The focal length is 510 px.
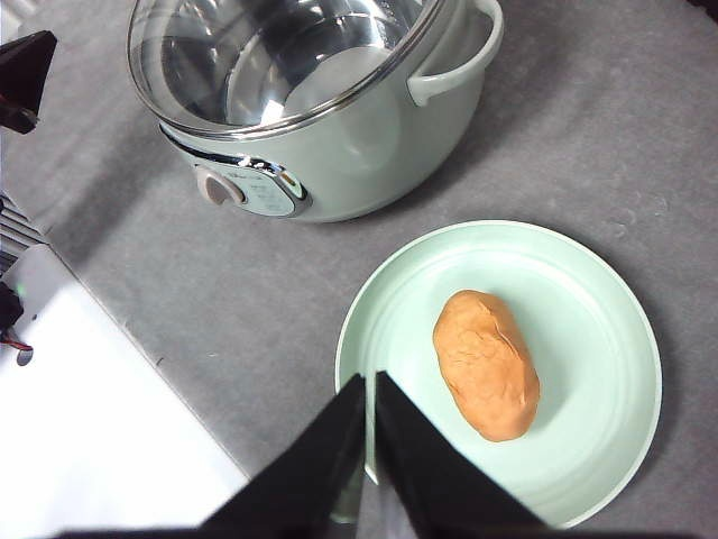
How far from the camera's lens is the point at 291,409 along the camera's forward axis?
380 millimetres

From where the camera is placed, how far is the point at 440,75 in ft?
0.968

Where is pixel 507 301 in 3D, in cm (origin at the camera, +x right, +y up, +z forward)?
(9.7, -2.3, 35.4)

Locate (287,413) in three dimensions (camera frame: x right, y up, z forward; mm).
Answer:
(-60, -109, 379)

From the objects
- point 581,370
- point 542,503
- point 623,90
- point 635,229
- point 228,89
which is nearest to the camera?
point 542,503

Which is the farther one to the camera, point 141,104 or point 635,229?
point 141,104

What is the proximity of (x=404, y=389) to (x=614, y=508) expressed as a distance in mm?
143

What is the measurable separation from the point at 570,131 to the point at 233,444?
34.8cm

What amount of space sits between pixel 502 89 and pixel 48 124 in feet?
1.694

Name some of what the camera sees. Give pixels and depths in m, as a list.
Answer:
- green plate (585,280): 0.331 m
- potato (487,363): 0.298 m

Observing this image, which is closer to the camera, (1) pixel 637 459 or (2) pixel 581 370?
(1) pixel 637 459

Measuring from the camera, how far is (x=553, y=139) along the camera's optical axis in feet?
1.282

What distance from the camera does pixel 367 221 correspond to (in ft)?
1.368

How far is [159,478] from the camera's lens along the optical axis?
0.392 meters

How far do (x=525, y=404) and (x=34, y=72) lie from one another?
428 millimetres

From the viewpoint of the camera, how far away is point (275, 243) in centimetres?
43.7

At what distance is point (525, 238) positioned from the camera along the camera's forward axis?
1.141 ft

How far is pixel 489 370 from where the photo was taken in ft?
0.972
